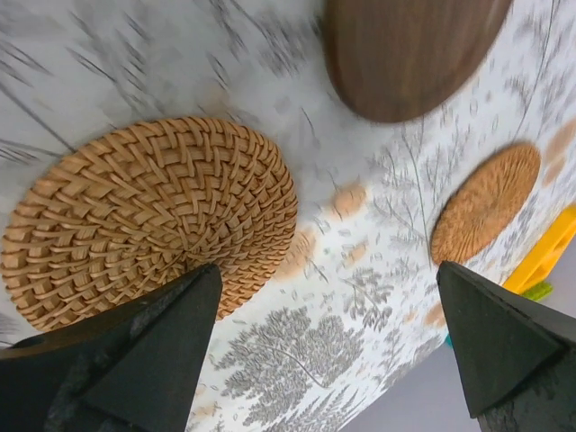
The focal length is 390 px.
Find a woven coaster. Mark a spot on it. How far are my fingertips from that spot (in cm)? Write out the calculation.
Where the fingertips would meet: pixel (327, 268), depth ≈ 14.9 cm
Woven coaster: pixel (167, 198), depth ≈ 12.0 cm
Forward = object depth − fingertip depth = 12.0 − 14.9 = -2.9 cm
Right of the fingertips ≈ -4.9 cm
Down from the fingertips ≈ -2.5 cm
Straight-line distance = √(forward² + right² + down²) = √((-2.9)² + (-4.9)² + (-2.5)²) = 6.2 cm
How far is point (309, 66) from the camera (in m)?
0.129
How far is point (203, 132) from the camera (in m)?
0.117
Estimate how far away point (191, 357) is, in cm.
11.9
